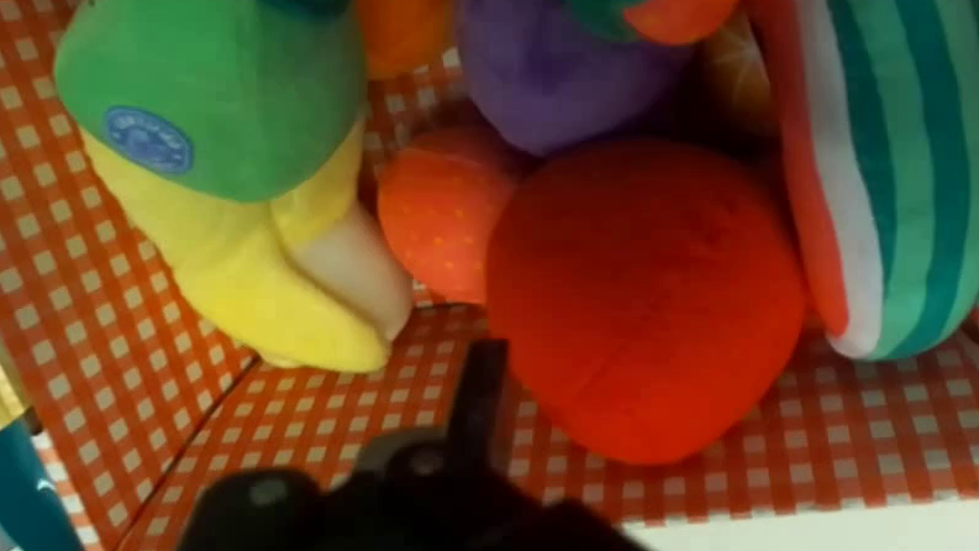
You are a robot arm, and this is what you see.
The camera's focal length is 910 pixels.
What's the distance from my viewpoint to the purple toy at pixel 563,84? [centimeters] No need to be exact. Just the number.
21
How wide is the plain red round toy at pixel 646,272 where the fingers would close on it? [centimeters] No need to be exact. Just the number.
7
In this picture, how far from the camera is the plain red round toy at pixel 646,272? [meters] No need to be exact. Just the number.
0.19
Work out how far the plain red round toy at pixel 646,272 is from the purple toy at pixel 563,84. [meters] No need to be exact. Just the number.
0.05
